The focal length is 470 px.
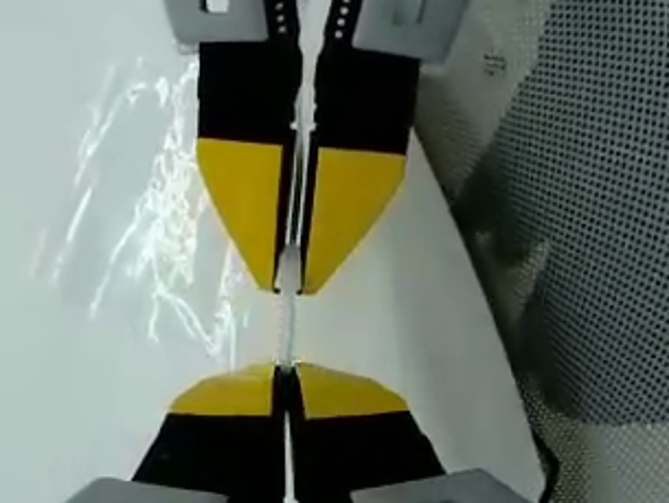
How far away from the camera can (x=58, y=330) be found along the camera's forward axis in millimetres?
229

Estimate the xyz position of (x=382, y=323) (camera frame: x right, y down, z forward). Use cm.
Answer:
(2.3, 3.5, 22.3)

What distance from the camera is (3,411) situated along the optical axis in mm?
215

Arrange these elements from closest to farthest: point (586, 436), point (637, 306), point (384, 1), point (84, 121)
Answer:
point (384, 1) → point (637, 306) → point (586, 436) → point (84, 121)

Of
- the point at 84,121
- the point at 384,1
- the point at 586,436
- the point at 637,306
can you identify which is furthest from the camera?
the point at 84,121

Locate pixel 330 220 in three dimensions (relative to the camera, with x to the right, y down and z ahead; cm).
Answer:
(-0.1, -0.8, 11.4)

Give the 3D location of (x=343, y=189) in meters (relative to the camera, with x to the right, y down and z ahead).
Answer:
(0.002, -0.015, 0.110)

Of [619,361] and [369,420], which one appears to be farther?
[619,361]

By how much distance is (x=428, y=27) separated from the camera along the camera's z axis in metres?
0.084

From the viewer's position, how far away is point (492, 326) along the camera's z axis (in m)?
0.218

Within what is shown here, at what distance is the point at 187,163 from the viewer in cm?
25.3

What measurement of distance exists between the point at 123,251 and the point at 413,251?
15.5 centimetres

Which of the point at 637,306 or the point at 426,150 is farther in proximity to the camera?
the point at 426,150

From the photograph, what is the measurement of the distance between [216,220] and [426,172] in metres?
0.115

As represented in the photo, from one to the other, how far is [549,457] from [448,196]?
157 millimetres

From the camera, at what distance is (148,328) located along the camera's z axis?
22.8 cm

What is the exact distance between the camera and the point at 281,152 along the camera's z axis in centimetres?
10.5

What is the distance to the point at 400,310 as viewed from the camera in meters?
0.224

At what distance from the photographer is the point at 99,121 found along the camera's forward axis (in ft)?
0.869

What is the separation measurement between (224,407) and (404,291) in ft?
0.476

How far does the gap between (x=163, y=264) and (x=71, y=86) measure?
0.158 m

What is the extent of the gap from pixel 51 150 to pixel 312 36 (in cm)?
19.0

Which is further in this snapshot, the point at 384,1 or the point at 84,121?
the point at 84,121
